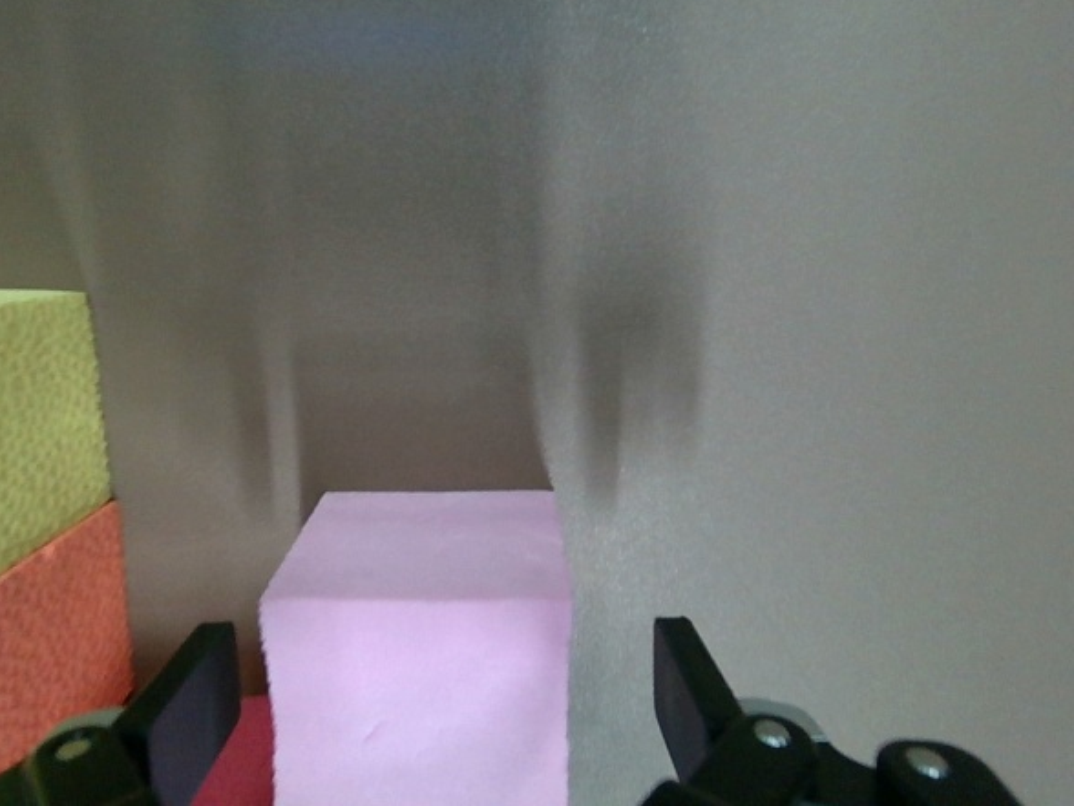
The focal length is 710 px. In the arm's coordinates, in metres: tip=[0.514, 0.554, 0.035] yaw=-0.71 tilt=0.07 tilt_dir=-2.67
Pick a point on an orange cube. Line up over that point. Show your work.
Orange cube: pixel (17, 658)
Going straight down, the gripper lands at: (447, 627)
Error right in the picture ≈ -0.097 m
Error up in the picture ≈ -0.004 m
Picture right, in the arm's axes = (cos(yaw), sin(yaw)) = (cos(-0.71), sin(-0.71)) = (0.758, -0.652)
Picture up, in the arm's axes = (-sin(yaw), cos(yaw)) = (0.652, 0.758)
Move = error right × picture right + error up × picture up = -0.097 × (0.758, -0.652) + (-0.004) × (0.652, 0.758) = (-0.076, 0.060) m
Goal = tip + move = (0.514, 0.554) + (-0.076, 0.060) = (0.438, 0.614) m
Length of the move = √((-0.076)² + 0.060²) = 0.097 m
Lined up already (within 0.02 m)? 0.097 ≥ 0.02, so no
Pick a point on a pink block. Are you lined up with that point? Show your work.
Pink block: pixel (419, 605)
Going straight down, the gripper lands at: (447, 627)
Error right in the picture ≈ -0.003 m
Error up in the picture ≈ 0.020 m
Picture right, in the arm's axes = (cos(yaw), sin(yaw)) = (cos(-0.71), sin(-0.71)) = (0.758, -0.652)
Picture up, in the arm's axes = (-sin(yaw), cos(yaw)) = (0.652, 0.758)
Move = error right × picture right + error up × picture up = -0.003 × (0.758, -0.652) + 0.020 × (0.652, 0.758) = (0.011, 0.017) m
Goal = tip + move = (0.514, 0.554) + (0.011, 0.017) = (0.525, 0.571) m
Length of the move = √(0.011² + 0.017²) = 0.02025 m
Lined up (within 0.02 m)? 0.02025 ≥ 0.02, so no
